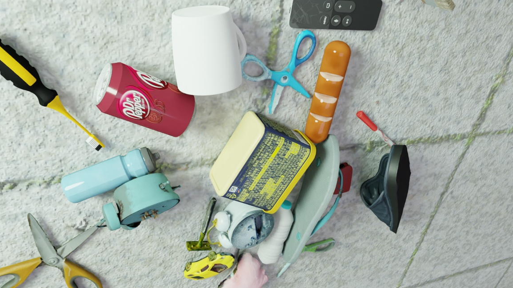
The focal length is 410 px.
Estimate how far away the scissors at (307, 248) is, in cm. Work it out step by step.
Edges: (327, 214), (277, 277)
Actual span across the line of sight ≈ 16.6 cm
Span in the image = √((327 - 277)² + (277 - 214)²) = 80 px
Depth = focal length × actual span / span in the image = 410 × 16.6 / 80 = 85.1 cm
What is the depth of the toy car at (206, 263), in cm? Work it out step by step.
Edges: (184, 276), (232, 254)
Actual span across the line of sight ≈ 9.4 cm
Span in the image = √((232 - 184)² + (276 - 254)²) = 53 px
Depth = focal length × actual span / span in the image = 410 × 9.4 / 53 = 72.7 cm
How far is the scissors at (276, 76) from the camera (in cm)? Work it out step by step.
Edges: (241, 73), (316, 41)
Actual span across the line of sight ≈ 11.7 cm
Span in the image = √((316 - 241)² + (73 - 41)²) = 82 px
Depth = focal length × actual span / span in the image = 410 × 11.7 / 82 = 58.5 cm
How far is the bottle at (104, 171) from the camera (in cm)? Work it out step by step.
Edges: (63, 192), (159, 155)
Actual span across the line of sight ≈ 14.0 cm
Span in the image = √((159 - 63)² + (192 - 155)²) = 103 px
Depth = focal length × actual span / span in the image = 410 × 14.0 / 103 = 55.7 cm
